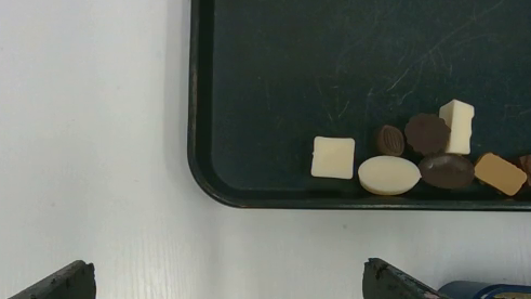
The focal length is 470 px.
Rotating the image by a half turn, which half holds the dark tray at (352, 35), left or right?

Left

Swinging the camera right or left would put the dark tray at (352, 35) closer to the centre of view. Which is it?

Right

